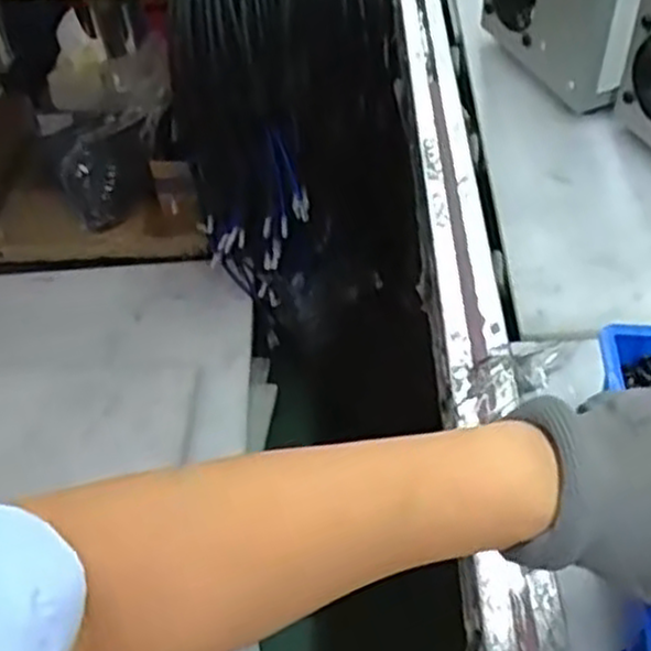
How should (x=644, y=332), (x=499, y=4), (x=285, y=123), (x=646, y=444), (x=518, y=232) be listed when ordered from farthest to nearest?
(x=285, y=123)
(x=499, y=4)
(x=518, y=232)
(x=644, y=332)
(x=646, y=444)

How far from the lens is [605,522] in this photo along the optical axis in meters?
0.287

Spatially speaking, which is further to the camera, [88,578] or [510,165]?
[510,165]

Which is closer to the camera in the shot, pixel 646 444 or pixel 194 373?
pixel 646 444

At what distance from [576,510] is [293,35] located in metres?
0.822

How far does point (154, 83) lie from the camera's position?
131.6 cm

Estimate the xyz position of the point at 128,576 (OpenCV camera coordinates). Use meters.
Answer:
(-0.073, 0.094, 0.315)

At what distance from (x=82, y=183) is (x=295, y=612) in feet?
3.391

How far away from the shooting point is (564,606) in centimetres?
39.6

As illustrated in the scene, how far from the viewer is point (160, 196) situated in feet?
4.086

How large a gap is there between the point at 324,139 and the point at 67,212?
1.438 feet

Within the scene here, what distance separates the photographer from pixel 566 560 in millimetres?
289

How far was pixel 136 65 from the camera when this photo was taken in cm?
148.6

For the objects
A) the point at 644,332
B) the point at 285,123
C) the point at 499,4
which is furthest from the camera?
the point at 285,123

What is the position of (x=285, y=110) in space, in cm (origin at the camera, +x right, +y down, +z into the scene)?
(-4.6, -26.2, 103.9)

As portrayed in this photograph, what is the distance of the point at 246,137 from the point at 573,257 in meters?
0.637

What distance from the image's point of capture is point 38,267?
1311 millimetres

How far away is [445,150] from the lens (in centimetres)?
66.1

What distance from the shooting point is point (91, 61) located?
1546mm

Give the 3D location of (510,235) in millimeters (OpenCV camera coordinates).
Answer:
(136, -66, 607)

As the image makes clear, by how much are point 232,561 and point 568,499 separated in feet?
0.405

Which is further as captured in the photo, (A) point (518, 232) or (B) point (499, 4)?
(B) point (499, 4)

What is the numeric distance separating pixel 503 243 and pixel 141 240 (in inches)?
31.68
